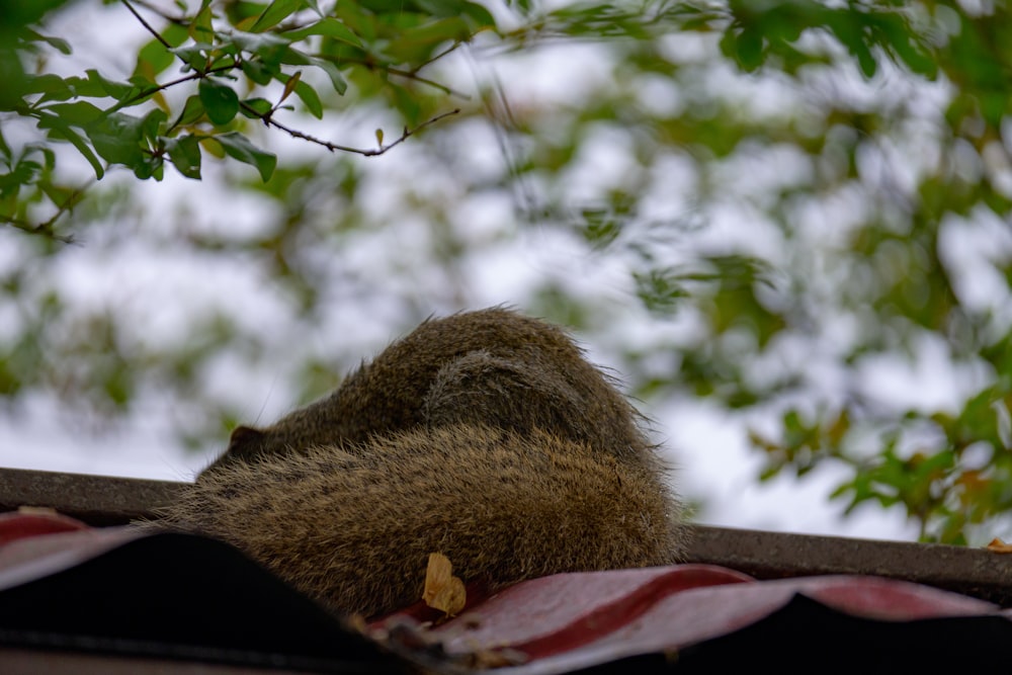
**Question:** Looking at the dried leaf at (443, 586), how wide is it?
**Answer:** A gripper closing on the dried leaf at (443, 586) needs an opening of about 1.5 cm.

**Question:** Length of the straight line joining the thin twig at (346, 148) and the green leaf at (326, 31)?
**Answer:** The distance separating the thin twig at (346, 148) and the green leaf at (326, 31) is roughly 7.0 cm.

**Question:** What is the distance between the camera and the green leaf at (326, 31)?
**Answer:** The camera is separated from the green leaf at (326, 31) by 59.9 cm.

